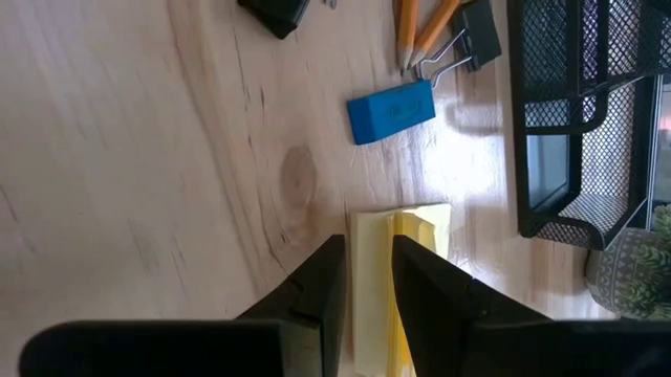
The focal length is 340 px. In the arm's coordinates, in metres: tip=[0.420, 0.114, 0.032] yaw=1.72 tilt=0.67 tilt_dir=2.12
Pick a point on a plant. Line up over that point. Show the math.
Plant: at (634, 266)
Going straight down, the gripper lands at: (312, 226)
Offset right in the picture ≈ 0.333 m
Offset up in the picture ≈ -0.077 m
Picture right, in the arm's axes = (cos(yaw), sin(yaw)) = (cos(1.72), sin(1.72)) = (-0.149, 0.989)
Picture up, in the arm's axes = (-sin(yaw), cos(yaw)) = (-0.989, -0.149)
Move = offset right × picture right + offset up × picture up = 0.333 × (-0.149, 0.989) + (-0.077) × (-0.989, -0.149) = (0.027, 0.341) m
Goal = tip + move = (0.420, 0.114) + (0.027, 0.341) = (0.447, 0.455) m
Distance to move = √(0.027² + 0.341²) = 0.342 m
Lined up before moving (within 0.02 m)? 0.342 ≥ 0.02, so no
